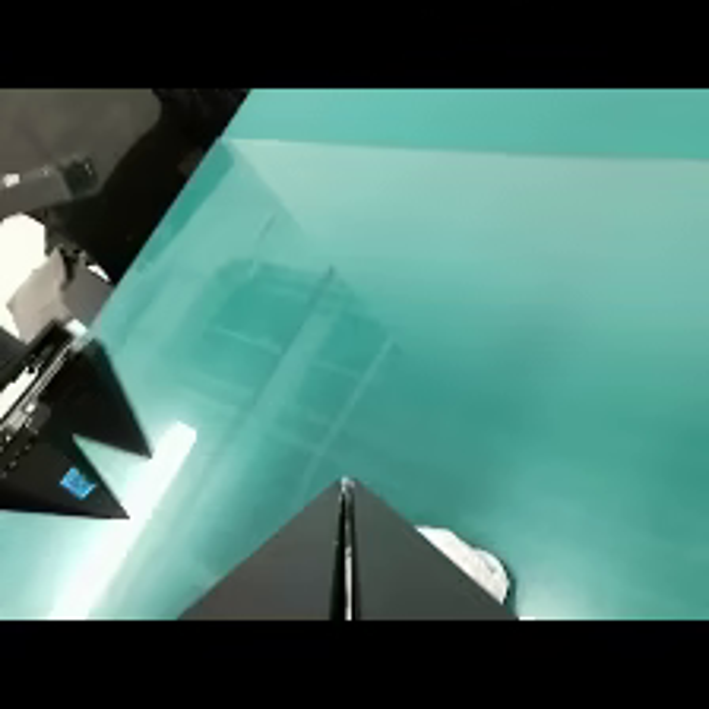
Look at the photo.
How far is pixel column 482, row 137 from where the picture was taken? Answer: Estimated at 76.1 centimetres.
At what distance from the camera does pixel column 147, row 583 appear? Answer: I'd say 68.6 centimetres.
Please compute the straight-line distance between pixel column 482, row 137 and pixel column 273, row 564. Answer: ~73.0 centimetres
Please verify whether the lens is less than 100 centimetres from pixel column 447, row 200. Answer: Yep.
